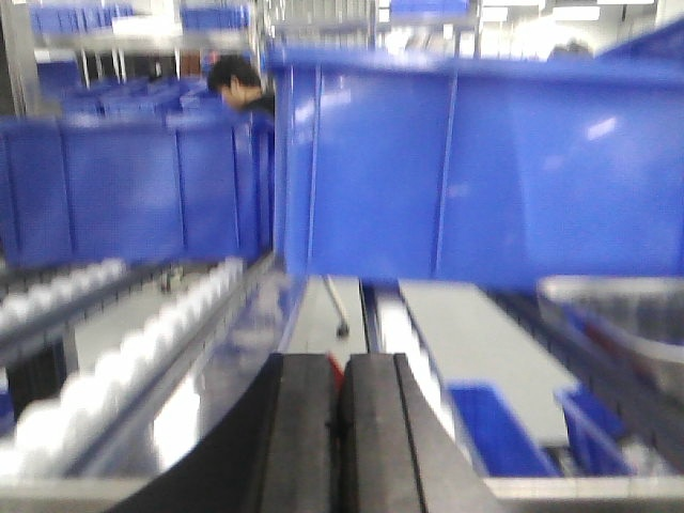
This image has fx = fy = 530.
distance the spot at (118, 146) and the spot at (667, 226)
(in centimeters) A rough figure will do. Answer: 57 centimeters
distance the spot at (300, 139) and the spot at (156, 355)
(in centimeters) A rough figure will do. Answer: 19 centimeters
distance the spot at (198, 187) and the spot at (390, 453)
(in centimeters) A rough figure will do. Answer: 60 centimeters
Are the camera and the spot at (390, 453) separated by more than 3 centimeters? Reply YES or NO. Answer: YES
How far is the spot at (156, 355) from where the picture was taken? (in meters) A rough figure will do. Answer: 0.37 meters
